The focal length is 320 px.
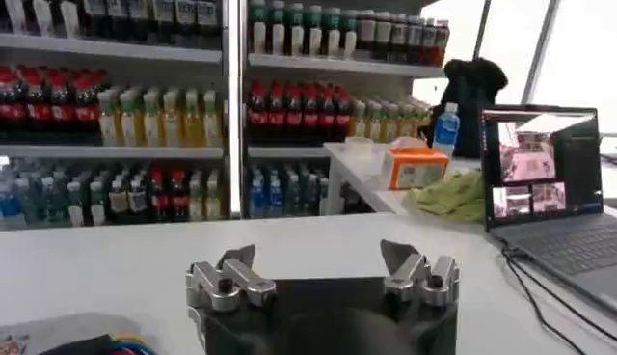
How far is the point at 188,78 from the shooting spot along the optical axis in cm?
147.1

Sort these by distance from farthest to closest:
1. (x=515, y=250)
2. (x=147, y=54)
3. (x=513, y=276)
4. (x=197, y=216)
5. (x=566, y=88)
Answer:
(x=566, y=88)
(x=197, y=216)
(x=147, y=54)
(x=515, y=250)
(x=513, y=276)

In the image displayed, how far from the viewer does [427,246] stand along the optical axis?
553mm

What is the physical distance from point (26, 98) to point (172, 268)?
3.577 ft

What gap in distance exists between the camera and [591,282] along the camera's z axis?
1.531 feet

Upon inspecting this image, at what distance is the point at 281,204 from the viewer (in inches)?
55.23

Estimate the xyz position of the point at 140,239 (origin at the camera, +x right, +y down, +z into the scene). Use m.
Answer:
(-0.270, 0.088, 0.497)

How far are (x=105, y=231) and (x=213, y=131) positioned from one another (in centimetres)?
78.7

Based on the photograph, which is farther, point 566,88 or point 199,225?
point 566,88

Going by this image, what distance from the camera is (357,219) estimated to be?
632mm

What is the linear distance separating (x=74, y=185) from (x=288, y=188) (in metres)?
0.817

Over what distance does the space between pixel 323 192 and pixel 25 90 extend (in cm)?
114.6

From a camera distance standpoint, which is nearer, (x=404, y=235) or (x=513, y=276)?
(x=513, y=276)

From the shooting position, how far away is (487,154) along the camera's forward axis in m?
0.612

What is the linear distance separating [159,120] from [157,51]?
0.242m

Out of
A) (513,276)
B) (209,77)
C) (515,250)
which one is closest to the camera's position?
(513,276)

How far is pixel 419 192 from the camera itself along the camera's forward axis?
0.700 m

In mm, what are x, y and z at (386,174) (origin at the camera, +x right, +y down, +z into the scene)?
(190, -24, 823)

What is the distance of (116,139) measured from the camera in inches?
46.29

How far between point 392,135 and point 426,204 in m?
0.795

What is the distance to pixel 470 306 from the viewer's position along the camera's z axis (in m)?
0.417

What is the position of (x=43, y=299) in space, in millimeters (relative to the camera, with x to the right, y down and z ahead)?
(-313, 135, 368)
